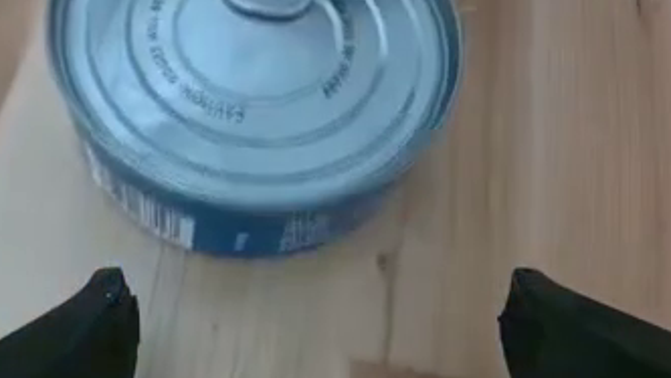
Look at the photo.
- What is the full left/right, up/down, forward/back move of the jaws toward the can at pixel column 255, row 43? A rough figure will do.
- Estimate: 1 cm left, 4 cm up and 5 cm forward.
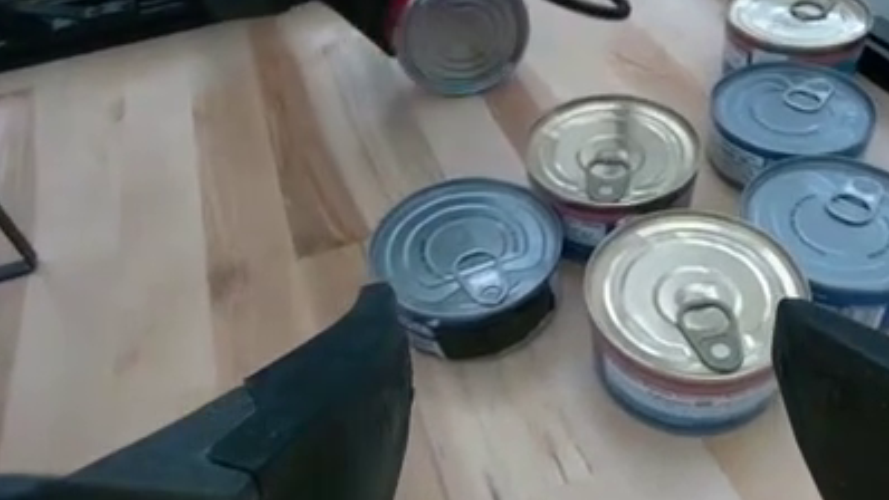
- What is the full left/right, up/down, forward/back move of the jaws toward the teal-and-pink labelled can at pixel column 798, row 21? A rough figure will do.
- Estimate: 15 cm right, 0 cm up and 35 cm forward.
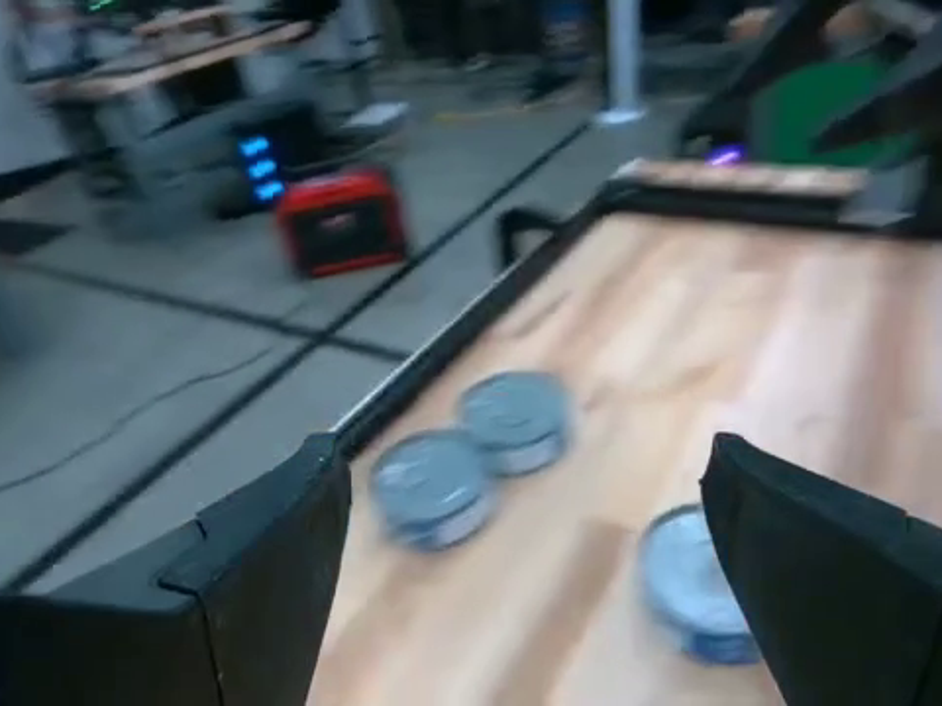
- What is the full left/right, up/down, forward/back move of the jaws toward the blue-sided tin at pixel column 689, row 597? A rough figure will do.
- Estimate: 11 cm right, 19 cm down and 19 cm forward.
